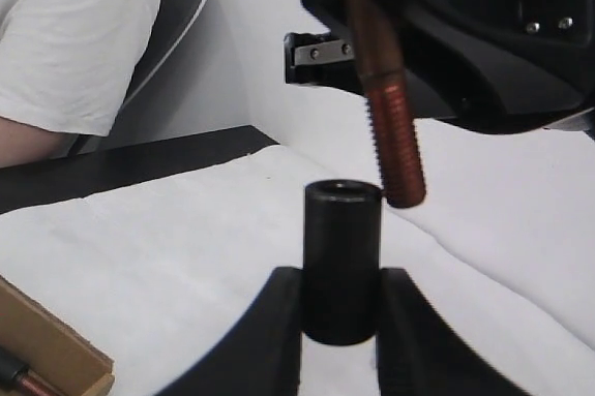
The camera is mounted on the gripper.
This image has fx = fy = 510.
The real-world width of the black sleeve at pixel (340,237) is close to 1.6 centimetres.
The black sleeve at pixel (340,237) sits 10.6 centimetres from the camera.
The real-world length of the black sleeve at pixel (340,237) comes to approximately 3.5 centimetres.
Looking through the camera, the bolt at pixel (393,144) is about 10.3 centimetres away.
